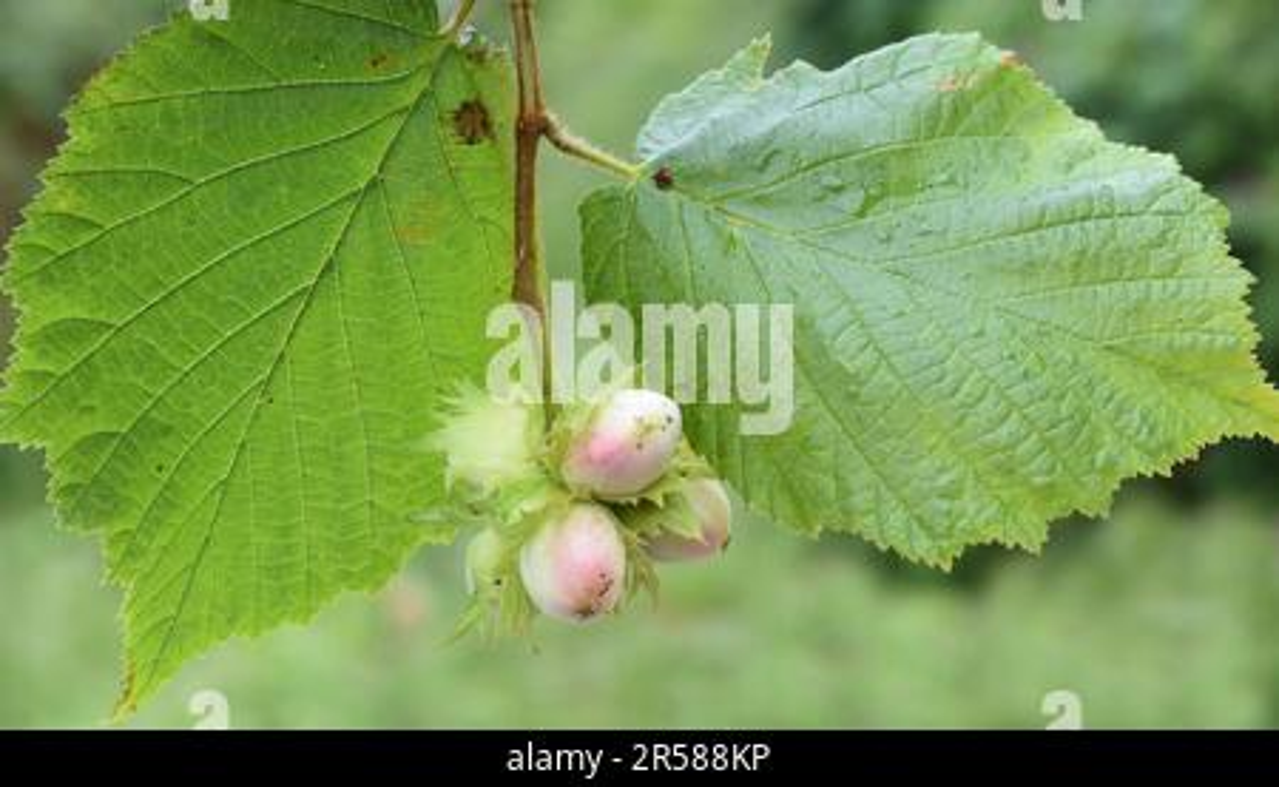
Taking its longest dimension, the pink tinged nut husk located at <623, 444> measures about 1.8 cm.
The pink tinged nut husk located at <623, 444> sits 36.4 cm from the camera.
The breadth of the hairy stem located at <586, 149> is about 0.2 cm.
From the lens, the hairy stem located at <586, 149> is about 39.0 cm away.
